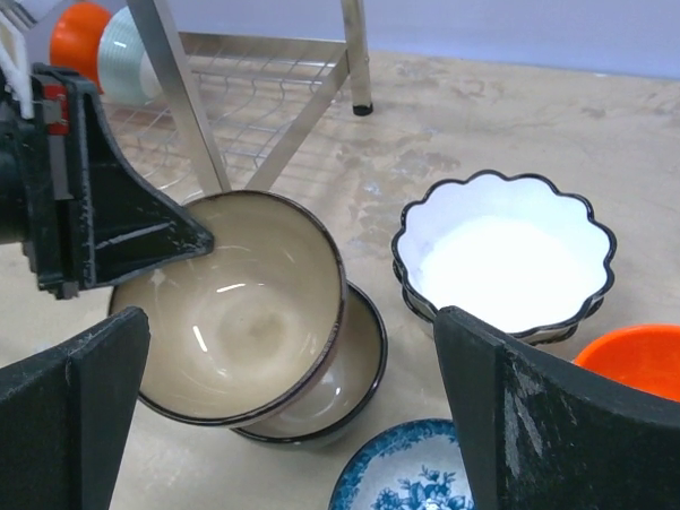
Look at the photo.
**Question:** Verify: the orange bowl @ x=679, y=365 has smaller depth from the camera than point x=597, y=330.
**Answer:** Yes

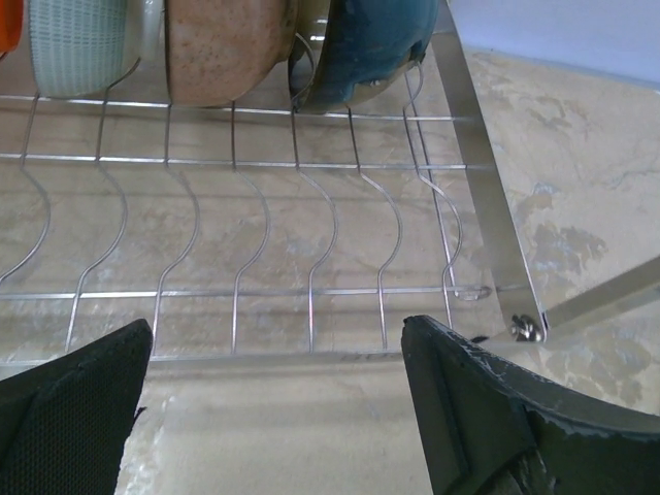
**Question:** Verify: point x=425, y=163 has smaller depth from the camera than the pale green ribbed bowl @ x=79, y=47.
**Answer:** No

